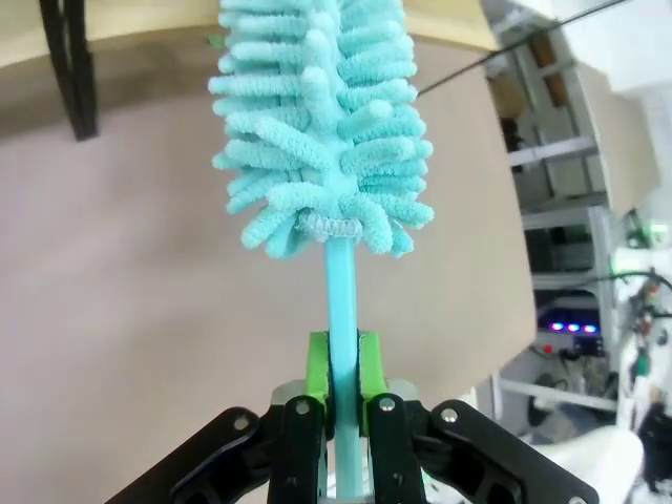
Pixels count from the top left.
How distant is the point at [570, 110] from the fluffy teal chenille duster @ [326, 126]? (Unit: cm) Round it.
323
Please tell me the depth of the fluffy teal chenille duster @ [326, 126] as seen from the camera. (Unit: cm) Round it.
10
What depth would a depth sensor at the camera report for the point at [401, 141]? (Unit: cm) Round it.
11
What's the camera depth reading for the point at [177, 100]? (Unit: cm) Round it.
34
From where this photo was taken, how far away is the point at [570, 110]? (Unit: cm) Round it.
249
